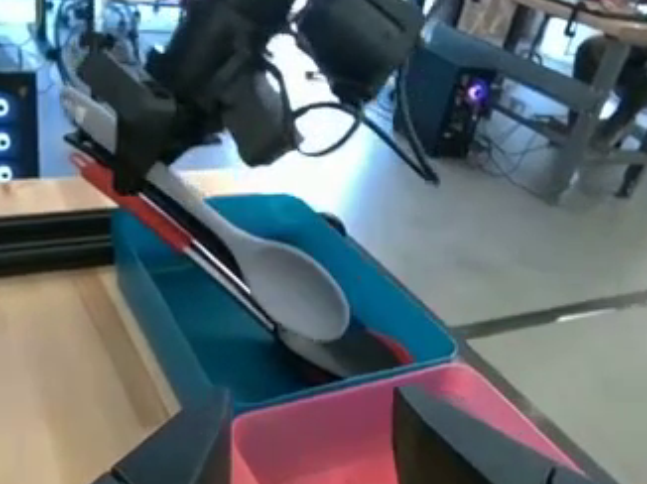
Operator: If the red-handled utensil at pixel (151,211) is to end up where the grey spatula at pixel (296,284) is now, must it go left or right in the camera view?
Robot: right
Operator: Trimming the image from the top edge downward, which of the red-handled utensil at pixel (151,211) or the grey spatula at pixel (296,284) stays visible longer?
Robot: the grey spatula
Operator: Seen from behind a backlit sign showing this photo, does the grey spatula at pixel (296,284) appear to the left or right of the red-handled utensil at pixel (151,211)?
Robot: left
